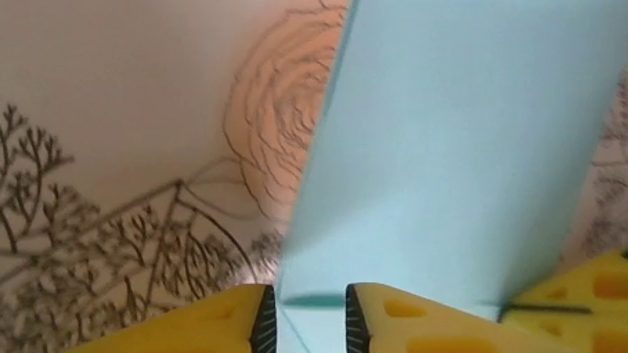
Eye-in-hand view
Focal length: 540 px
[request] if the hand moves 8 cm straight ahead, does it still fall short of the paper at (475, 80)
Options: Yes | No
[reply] No
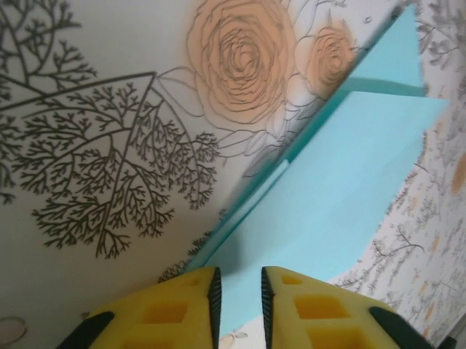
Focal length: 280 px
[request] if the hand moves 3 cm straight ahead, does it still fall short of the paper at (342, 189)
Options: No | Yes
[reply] Yes
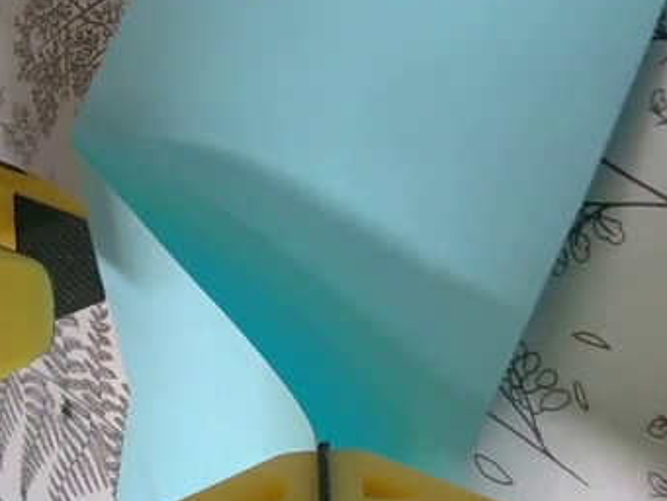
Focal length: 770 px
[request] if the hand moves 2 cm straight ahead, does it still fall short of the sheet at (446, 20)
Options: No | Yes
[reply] Yes
